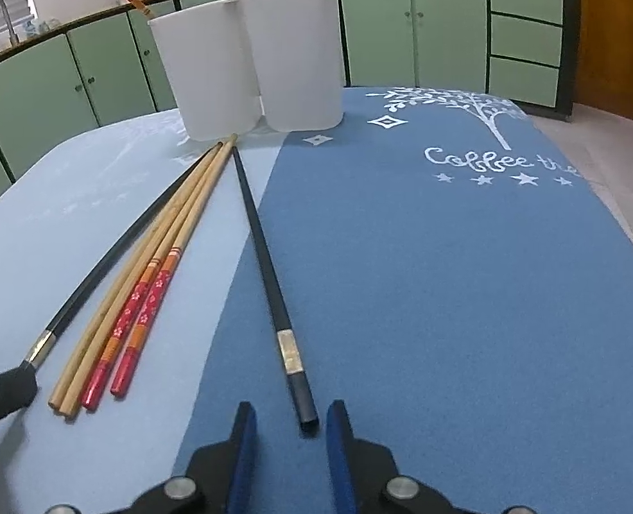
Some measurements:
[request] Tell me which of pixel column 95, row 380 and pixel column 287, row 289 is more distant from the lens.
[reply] Pixel column 287, row 289.
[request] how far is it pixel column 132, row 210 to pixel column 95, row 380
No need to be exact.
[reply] 15 cm.
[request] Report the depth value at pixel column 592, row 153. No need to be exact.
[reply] 141 cm.
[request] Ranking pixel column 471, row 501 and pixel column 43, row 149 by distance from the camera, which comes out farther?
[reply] Pixel column 43, row 149.
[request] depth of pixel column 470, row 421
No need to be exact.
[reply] 12 cm.
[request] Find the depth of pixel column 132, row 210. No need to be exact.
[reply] 25 cm.
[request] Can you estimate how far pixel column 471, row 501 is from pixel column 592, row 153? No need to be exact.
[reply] 187 cm.
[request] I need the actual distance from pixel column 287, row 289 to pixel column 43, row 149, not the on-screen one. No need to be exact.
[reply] 161 cm.
